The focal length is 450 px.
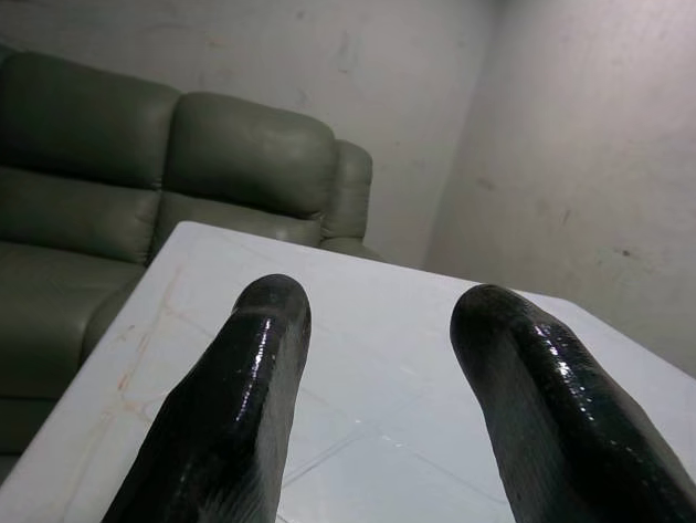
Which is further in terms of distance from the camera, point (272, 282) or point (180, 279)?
point (180, 279)

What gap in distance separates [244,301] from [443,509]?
0.26 metres

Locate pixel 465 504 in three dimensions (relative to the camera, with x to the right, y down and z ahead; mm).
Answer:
(79, 162, 295)

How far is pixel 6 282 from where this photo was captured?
0.92 meters

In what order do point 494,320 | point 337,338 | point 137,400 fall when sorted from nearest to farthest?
point 494,320
point 137,400
point 337,338

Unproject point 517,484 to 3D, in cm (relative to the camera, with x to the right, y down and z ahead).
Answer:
(2.9, 3.7, 7.4)

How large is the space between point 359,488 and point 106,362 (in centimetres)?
20.6

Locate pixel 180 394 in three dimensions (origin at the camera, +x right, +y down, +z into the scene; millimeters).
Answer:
(-24, 19, 64)

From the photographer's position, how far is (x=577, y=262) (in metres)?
1.03

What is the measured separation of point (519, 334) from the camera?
76 mm

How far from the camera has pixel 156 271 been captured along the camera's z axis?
511 mm

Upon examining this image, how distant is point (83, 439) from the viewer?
25.9 centimetres

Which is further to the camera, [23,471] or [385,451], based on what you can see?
[385,451]

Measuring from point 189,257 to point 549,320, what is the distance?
1.844ft

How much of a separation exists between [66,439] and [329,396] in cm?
18.5

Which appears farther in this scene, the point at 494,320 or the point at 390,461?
the point at 390,461

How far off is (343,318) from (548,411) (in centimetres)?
46.8

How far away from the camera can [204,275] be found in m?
0.54

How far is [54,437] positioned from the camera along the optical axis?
0.26m

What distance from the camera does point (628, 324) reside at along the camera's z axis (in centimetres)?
89.5

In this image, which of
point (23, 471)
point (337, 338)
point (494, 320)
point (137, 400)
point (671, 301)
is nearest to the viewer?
point (494, 320)

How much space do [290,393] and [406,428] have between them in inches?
11.87

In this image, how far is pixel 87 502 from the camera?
0.22 meters
